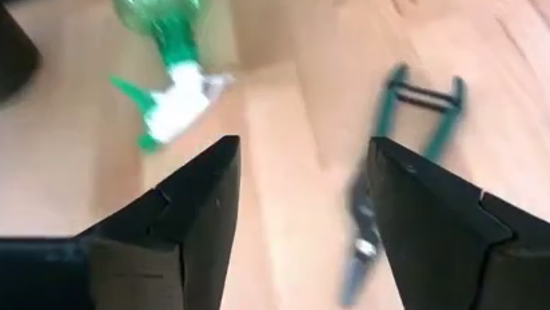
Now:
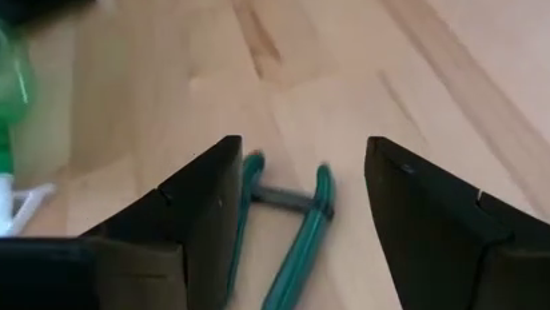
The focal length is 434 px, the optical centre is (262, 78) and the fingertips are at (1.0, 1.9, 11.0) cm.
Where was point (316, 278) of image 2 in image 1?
[448, 162]
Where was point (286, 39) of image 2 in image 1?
out of view
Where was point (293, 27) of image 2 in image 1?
out of view
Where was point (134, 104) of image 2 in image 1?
[288, 22]
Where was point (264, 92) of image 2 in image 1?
[402, 24]
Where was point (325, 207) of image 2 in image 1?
[461, 108]
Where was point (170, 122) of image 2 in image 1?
[322, 38]
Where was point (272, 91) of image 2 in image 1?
[408, 23]
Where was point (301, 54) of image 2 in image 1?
out of view
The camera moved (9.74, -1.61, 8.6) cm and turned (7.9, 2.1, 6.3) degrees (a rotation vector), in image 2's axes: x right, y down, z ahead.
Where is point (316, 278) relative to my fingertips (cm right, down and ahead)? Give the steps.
Same point in image 1: (448, 162)
Lens distortion: small
Without the rotation = (448, 162) rotated by (-7.9, -2.1, -6.3) degrees = (447, 203)
Disparity in x = 447 - 316 = 131 px
Pixels from centre = 447 - 262 = 185 px
Depth = (focal length * move right - pixels from centre * move ahead) / disparity = (434 * 9.74 - 185 * 8.6) / 131 = (4227.16 - 1591) / 131 = 2636.16 / 131 = 20.1 cm
Right of the camera = (x - centre x) * depth / focal length = (316 - 262) * 20.1 / 434 = 2.5 cm
Down from the camera = (y - centre y) * depth / focal length = (278 - 78) * 20.1 / 434 = 9.3 cm
From the fingertips = (right, down, depth) - fingertips = (2.5, 9.3, 20.1) - (1.0, 1.9, 11.0) = (1.5, 7.4, 9.1) cm
Between the fingers? no
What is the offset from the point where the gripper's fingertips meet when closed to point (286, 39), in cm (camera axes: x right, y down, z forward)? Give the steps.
Same point in image 1: out of view, so can't triangulate
Depth ~ 29.8 cm
Right of the camera = (x - centre x) * depth / focal length = (286 - 262) * 29.8 / 434 = 1.6 cm
Down from the camera = (y - centre y) * depth / focal length = (39 - 78) * 29.8 / 434 = -2.7 cm
From the fingertips = (right, down, depth) - fingertips = (1.6, -2.7, 29.8) - (1.0, 1.9, 11.0) = (0.6, -4.6, 18.8) cm
Between the fingers? no
